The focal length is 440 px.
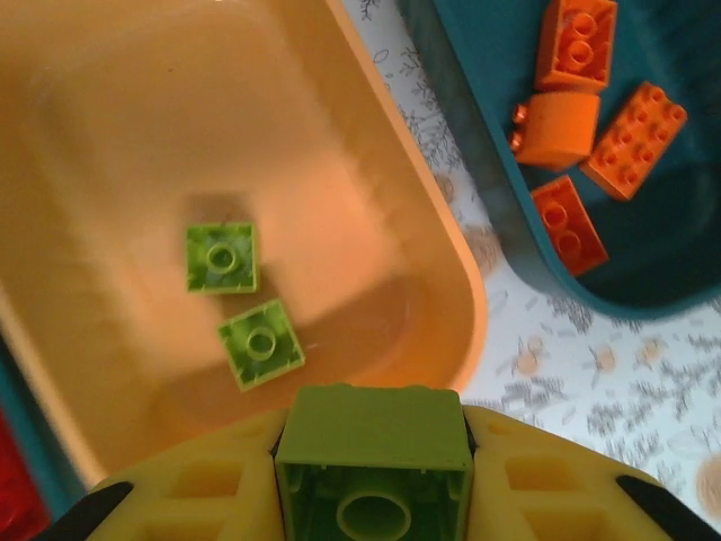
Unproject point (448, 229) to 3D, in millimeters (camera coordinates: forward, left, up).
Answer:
(177, -34, 17)

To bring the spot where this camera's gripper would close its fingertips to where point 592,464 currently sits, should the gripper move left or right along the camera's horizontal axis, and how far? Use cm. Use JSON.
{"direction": "right", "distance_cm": 3.3}

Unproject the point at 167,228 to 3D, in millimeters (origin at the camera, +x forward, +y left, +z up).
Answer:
(220, 99, 22)

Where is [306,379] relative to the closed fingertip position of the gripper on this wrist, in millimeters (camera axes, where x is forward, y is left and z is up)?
(131, 31, -21)

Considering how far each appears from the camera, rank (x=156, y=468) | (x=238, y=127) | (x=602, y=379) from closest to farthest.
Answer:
(x=156, y=468)
(x=238, y=127)
(x=602, y=379)

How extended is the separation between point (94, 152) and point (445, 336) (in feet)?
0.635

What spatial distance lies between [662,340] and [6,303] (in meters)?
0.318

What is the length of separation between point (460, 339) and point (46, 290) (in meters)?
0.167

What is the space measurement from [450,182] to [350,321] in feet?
0.310

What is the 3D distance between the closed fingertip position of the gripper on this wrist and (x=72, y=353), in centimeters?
13.5

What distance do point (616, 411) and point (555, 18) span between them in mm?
220

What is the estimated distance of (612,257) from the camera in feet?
0.809

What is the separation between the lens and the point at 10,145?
0.633 ft

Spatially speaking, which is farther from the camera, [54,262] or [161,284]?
[161,284]

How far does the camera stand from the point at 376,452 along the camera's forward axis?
0.071m

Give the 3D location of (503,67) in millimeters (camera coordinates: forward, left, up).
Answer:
(247, -79, 116)

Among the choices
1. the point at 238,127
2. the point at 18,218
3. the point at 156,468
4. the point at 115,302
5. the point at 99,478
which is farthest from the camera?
the point at 238,127

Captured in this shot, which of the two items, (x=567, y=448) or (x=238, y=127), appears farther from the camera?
(x=238, y=127)

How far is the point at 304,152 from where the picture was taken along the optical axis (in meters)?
0.231

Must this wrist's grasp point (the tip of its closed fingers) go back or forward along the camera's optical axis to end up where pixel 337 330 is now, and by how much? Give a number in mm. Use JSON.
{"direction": "forward", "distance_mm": 134}

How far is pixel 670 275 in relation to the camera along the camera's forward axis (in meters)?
0.218

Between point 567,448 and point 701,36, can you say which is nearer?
point 567,448

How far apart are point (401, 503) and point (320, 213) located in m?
0.173

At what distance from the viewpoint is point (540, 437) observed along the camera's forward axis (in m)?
0.076

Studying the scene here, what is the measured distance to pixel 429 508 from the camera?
7.7cm

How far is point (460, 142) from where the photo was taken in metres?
0.230

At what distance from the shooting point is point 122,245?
216 millimetres
